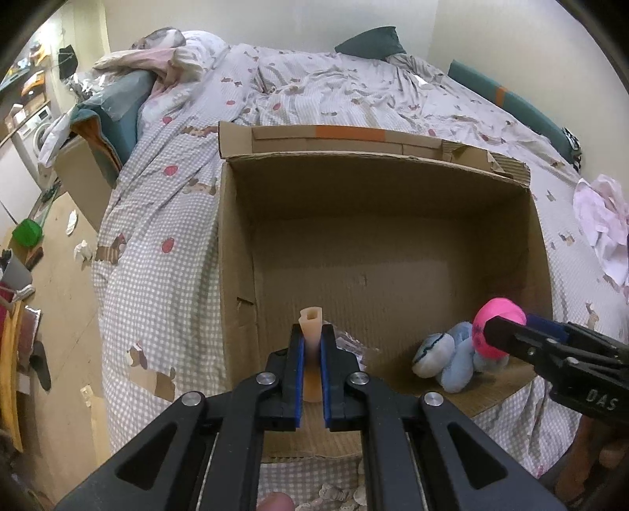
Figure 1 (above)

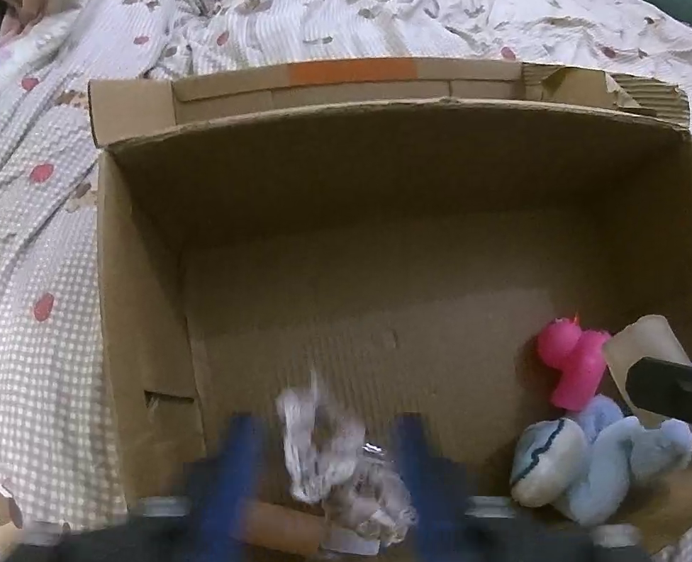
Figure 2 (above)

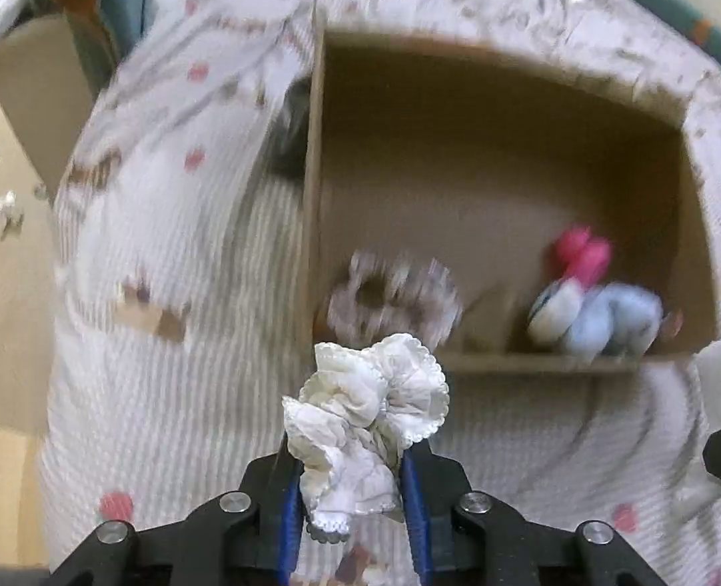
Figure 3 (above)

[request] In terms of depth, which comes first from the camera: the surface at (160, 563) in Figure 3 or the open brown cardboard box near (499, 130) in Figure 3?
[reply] the surface at (160, 563) in Figure 3
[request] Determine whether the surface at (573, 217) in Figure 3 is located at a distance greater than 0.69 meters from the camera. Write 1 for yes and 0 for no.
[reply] 0
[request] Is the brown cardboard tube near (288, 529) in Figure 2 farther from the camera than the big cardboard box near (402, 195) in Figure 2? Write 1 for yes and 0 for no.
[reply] 0
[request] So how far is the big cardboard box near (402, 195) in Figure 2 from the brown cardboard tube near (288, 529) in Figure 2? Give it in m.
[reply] 0.168 meters
